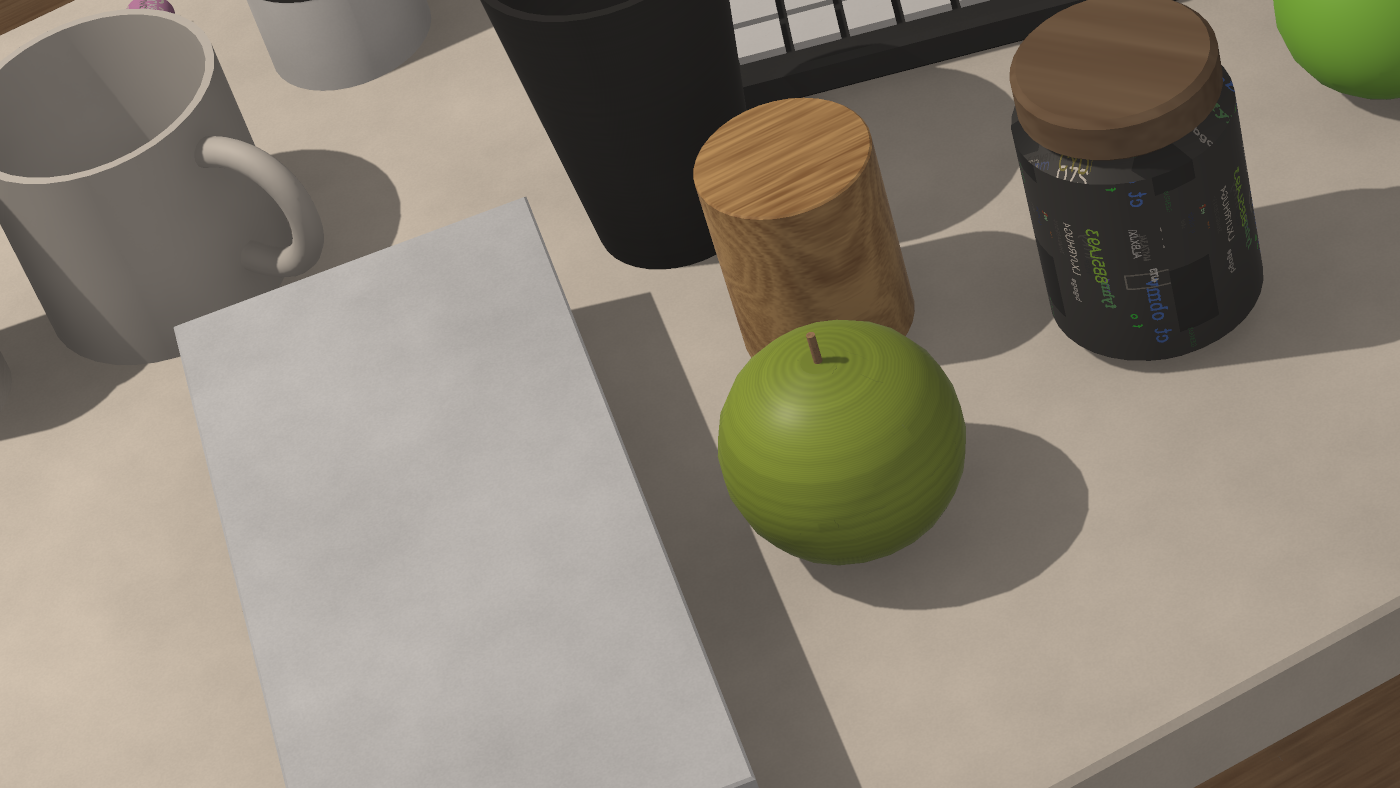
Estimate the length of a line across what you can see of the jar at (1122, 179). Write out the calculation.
Real size ≈ 6.3 cm
Edge pixels: (1026, 195), (1245, 160)
Size in the image = √((1245 - 1026)² + (195 - 160)²) = 222 px
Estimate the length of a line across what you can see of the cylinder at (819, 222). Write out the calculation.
Real size ≈ 5.3 cm
Edge pixels: (715, 250), (888, 205)
Size in the image = √((888 - 715)² + (250 - 205)²) = 179 px
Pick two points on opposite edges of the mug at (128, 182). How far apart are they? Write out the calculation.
Real size ≈ 8.6 cm
Edge pixels: (16, 255), (239, 111)
Size in the image = √((239 - 16)² + (255 - 111)²) = 265 px
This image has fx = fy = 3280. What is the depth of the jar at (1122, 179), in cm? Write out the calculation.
Distance from the camera = focal length · real size / size in the image = 3280 · 6.3 / 222 = 93.1 cm
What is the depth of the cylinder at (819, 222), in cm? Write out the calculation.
Distance from the camera = focal length · real size / size in the image = 3280 · 5.3 / 179 = 97.1 cm
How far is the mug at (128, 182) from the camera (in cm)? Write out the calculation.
Distance from the camera = focal length · real size / size in the image = 3280 · 8.6 / 265 = 106.4 cm
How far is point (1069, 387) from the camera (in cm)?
97.3
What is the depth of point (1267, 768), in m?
1.709
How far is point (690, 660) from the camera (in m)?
0.863
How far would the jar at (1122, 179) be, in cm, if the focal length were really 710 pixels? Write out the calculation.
Distance from the camera = focal length · real size / size in the image = 710 · 6.3 / 222 = 20.1 cm
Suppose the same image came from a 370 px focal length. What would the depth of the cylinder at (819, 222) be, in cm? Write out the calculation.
Distance from the camera = focal length · real size / size in the image = 370 · 5.3 / 179 = 11.0 cm
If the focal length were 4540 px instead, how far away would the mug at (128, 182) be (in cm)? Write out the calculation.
Distance from the camera = focal length · real size / size in the image = 4540 · 8.6 / 265 = 147.3 cm
